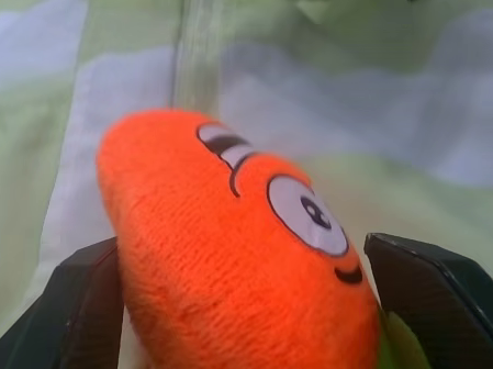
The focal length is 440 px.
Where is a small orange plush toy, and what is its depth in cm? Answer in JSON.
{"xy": [250, 302], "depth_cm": 7.6}
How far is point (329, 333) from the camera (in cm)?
7.8
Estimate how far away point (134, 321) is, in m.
0.086
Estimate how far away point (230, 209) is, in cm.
8.8
